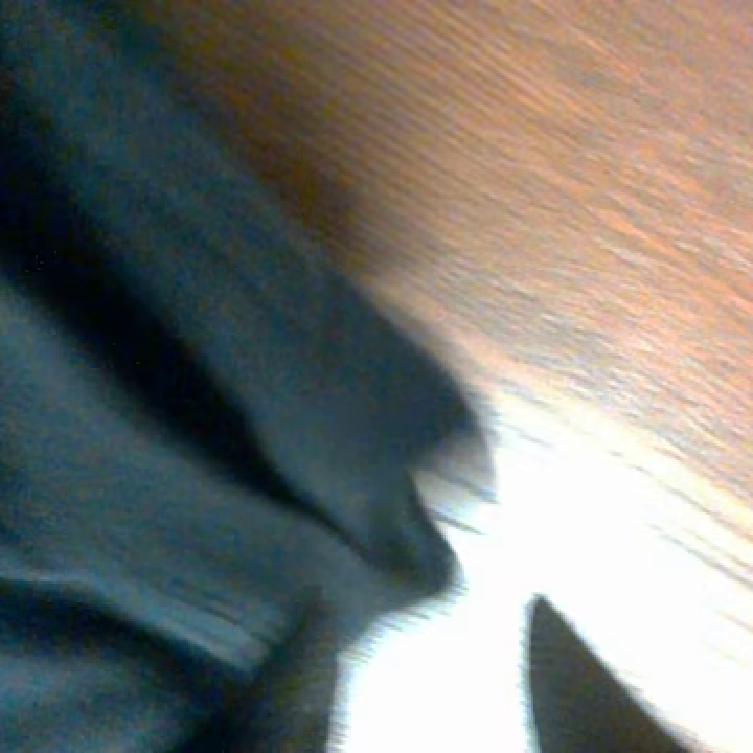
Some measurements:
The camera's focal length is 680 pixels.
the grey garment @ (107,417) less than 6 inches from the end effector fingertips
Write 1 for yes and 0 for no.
1
